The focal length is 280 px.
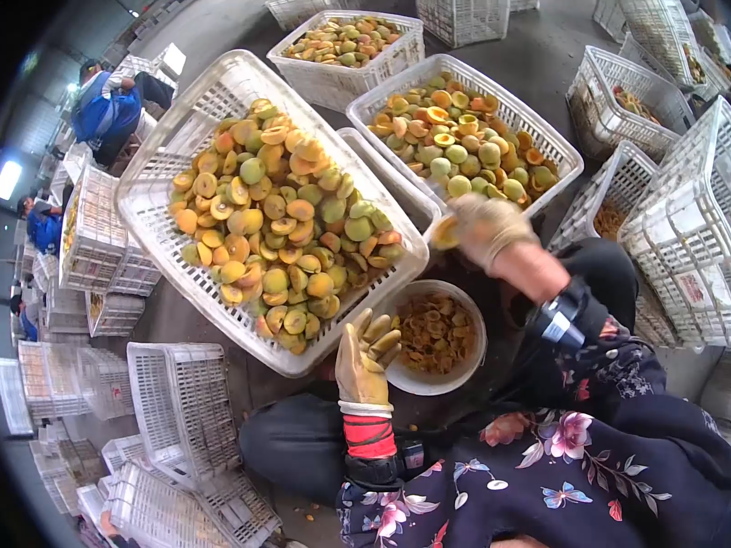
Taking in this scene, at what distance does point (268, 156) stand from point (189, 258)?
0.242m

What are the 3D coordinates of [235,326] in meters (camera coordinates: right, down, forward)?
(-0.239, 0.093, 0.465)

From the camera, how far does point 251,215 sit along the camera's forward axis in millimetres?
491

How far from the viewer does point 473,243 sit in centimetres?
32.2

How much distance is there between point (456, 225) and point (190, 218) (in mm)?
489

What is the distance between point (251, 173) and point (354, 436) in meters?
0.458

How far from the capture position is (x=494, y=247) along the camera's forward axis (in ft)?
0.957

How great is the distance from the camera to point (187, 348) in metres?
0.808

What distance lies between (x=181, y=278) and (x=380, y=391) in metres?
0.386

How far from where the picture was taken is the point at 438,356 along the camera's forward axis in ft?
2.245

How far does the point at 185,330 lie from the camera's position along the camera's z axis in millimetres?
1055

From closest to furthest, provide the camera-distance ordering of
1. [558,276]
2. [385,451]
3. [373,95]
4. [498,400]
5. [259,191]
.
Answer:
1. [558,276]
2. [385,451]
3. [498,400]
4. [259,191]
5. [373,95]

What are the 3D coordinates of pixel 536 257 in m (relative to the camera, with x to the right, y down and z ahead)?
(0.193, -0.021, 0.276)

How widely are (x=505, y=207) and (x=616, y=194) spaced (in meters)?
0.704

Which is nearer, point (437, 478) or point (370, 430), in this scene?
point (437, 478)

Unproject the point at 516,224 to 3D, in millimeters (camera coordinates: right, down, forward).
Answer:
(172, -58, 286)

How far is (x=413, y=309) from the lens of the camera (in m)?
0.735

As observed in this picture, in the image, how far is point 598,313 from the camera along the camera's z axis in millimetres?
233

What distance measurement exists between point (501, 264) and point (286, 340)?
0.417m

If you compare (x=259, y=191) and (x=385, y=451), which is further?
(x=259, y=191)

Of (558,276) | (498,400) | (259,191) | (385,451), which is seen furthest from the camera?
(259,191)

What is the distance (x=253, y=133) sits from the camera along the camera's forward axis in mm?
468
